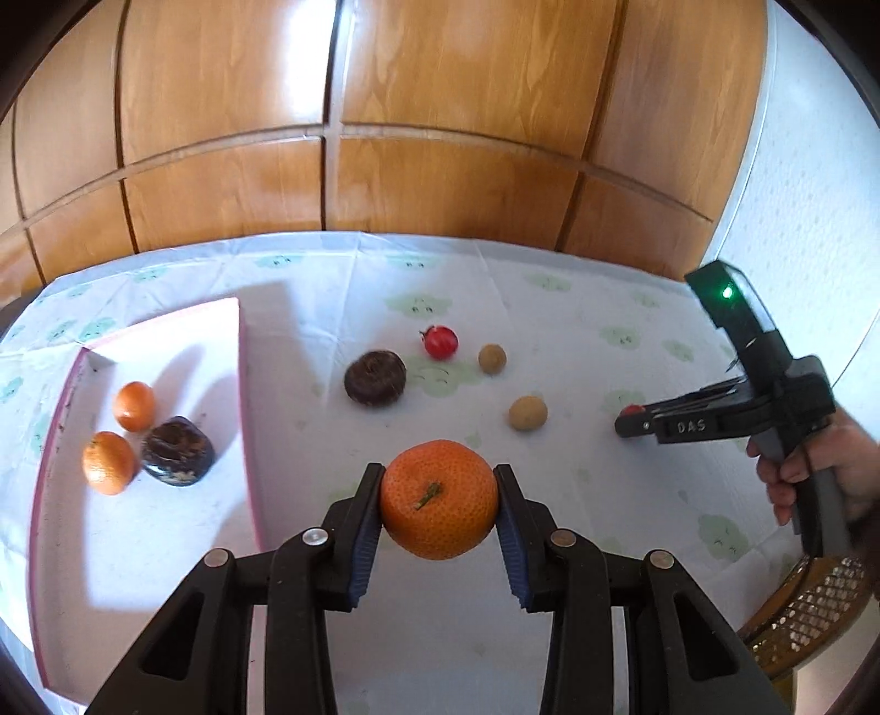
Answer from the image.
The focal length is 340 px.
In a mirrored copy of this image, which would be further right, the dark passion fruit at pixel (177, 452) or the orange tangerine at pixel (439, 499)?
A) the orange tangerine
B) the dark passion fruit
B) the dark passion fruit
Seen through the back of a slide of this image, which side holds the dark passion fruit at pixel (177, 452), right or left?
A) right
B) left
A) right
